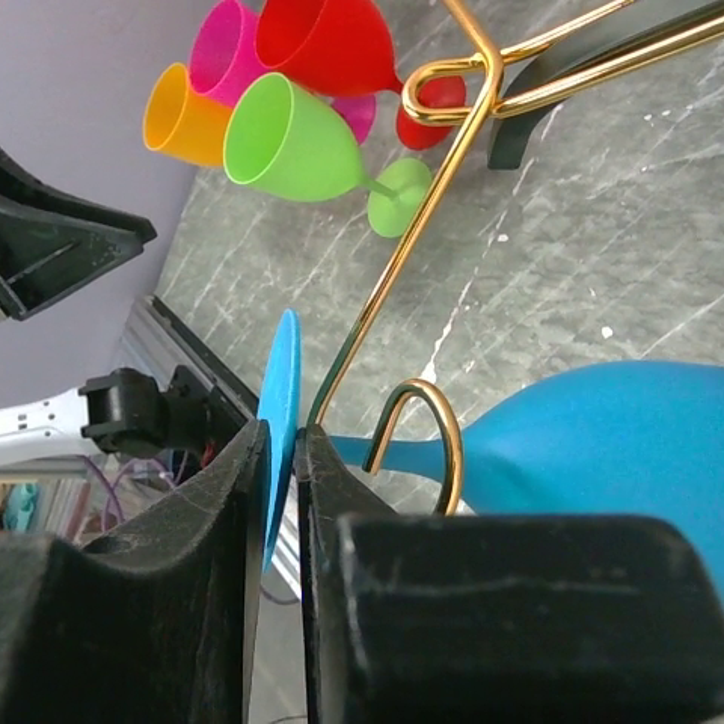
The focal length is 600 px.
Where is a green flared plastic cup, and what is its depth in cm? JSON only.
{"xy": [290, 147], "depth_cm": 41.3}
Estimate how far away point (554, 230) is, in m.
0.429
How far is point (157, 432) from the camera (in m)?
0.638
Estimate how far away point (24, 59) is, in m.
0.695
